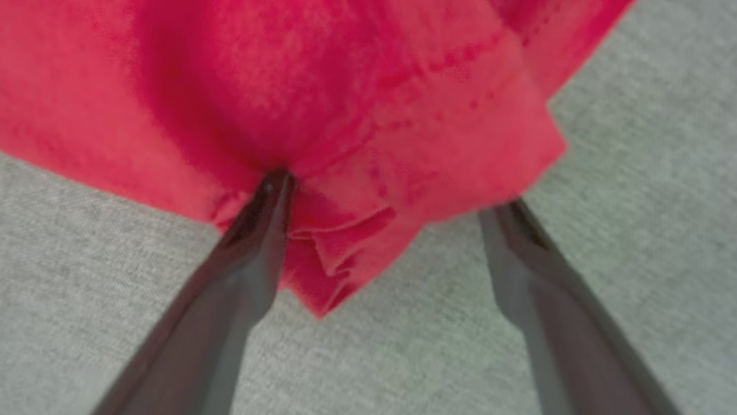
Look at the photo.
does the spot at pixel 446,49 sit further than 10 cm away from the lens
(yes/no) No
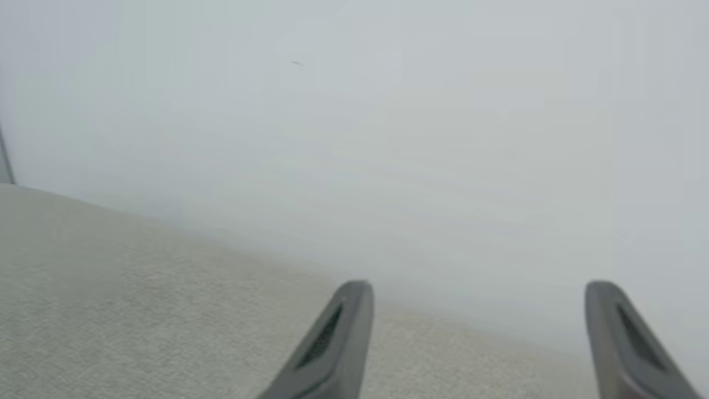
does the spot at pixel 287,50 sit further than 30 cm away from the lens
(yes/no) Yes
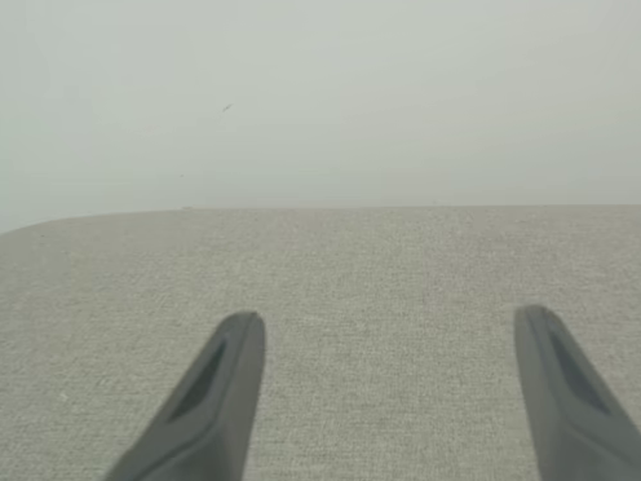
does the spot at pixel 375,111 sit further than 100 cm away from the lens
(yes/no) No
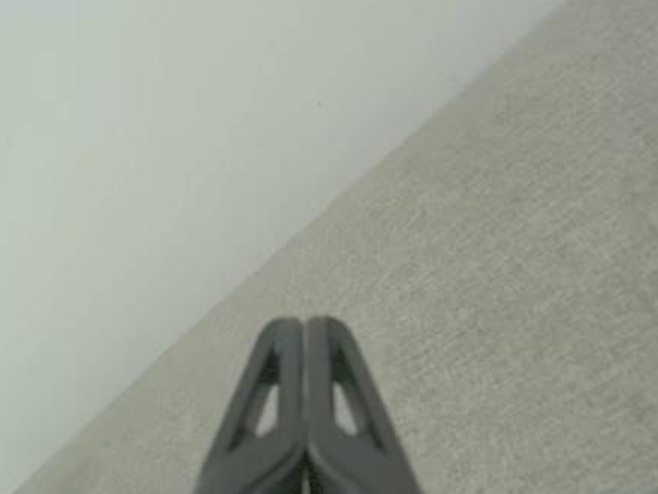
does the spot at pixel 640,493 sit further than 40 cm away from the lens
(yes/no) No
